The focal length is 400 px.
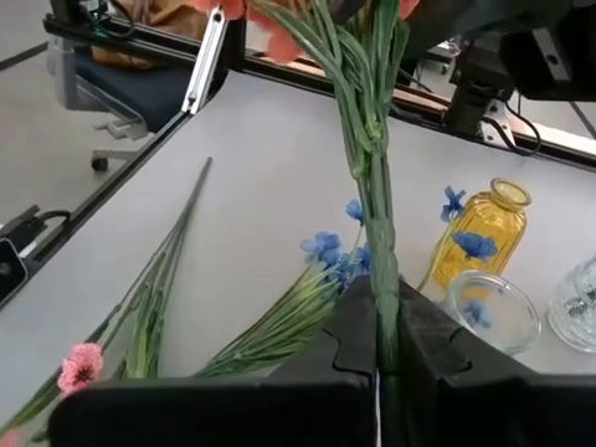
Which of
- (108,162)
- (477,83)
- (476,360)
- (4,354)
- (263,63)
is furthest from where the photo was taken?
(108,162)

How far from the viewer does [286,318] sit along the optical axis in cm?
32.1

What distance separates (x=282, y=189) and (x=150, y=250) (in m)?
0.152

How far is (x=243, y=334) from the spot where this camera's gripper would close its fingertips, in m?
0.223

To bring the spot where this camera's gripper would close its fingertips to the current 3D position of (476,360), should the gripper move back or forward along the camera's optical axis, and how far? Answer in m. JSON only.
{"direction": "back", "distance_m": 0.048}

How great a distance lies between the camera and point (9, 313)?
297mm

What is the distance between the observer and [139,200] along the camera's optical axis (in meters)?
0.400

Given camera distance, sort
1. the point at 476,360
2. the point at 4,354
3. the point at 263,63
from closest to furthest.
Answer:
the point at 476,360 → the point at 4,354 → the point at 263,63

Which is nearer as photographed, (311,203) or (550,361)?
(550,361)

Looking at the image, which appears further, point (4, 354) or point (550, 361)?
point (550, 361)

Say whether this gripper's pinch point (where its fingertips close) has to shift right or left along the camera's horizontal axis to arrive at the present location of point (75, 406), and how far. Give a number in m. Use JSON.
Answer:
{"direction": "left", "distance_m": 0.041}

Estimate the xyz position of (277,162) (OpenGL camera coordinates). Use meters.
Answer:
(-0.023, 0.072, -0.478)

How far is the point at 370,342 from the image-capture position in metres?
0.068

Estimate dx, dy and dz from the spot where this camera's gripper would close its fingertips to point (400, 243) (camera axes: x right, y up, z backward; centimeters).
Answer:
(8.4, -0.2, -29.9)

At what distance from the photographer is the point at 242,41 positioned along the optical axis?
58.1cm

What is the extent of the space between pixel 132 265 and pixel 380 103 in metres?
0.297

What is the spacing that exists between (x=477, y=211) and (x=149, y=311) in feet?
0.896

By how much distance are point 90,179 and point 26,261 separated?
149.3 centimetres

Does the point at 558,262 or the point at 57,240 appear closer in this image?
the point at 57,240

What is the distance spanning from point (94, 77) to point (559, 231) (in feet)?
3.940

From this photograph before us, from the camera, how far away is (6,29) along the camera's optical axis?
2509mm

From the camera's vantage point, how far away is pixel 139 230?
0.373 meters

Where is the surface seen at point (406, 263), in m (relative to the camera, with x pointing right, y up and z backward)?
(0.108, -0.040, -0.389)

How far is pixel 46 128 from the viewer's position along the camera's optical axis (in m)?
1.870

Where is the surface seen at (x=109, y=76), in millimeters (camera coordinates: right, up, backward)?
(-517, 407, -1167)

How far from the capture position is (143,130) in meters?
1.157

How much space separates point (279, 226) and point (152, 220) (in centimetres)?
11.8
